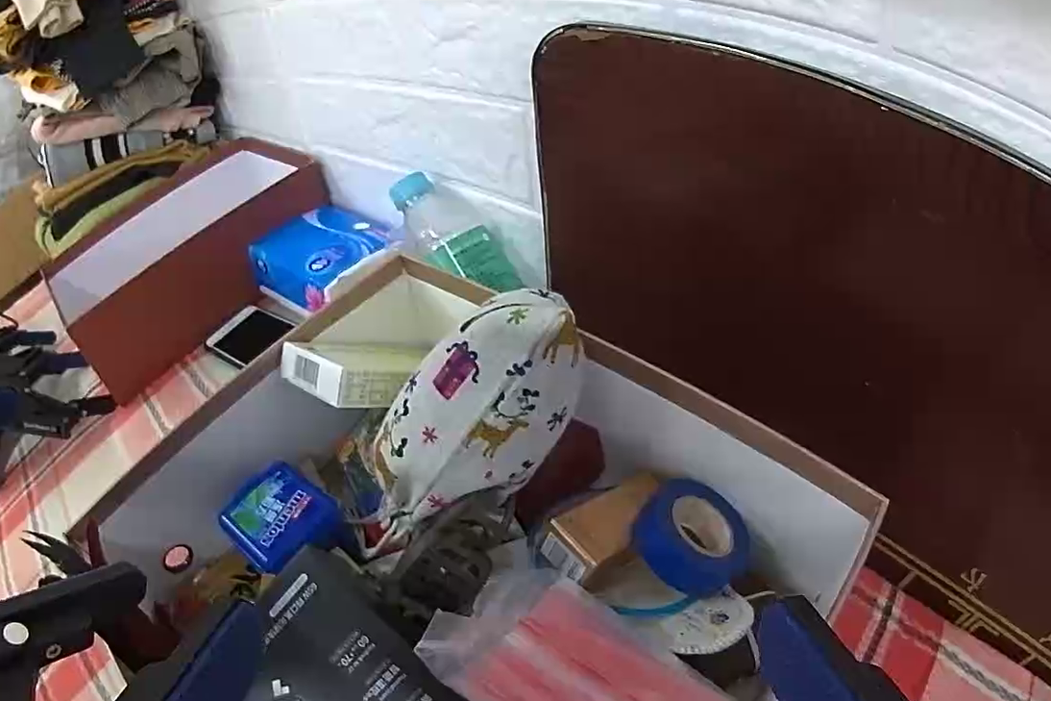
Looking from the camera, where would a wedge on the printed cloth pouch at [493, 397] stop it from drifting sideways into the tape roll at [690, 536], right or left?
Right
Using screen coordinates where y increases downward, is the dy needed to move a cursor from the tape roll to the printed cloth pouch positive or negative?
Negative
Suppose the camera were aimed squarely at the printed cloth pouch. Which way, right or left, should it pan to center the tape roll?
Right
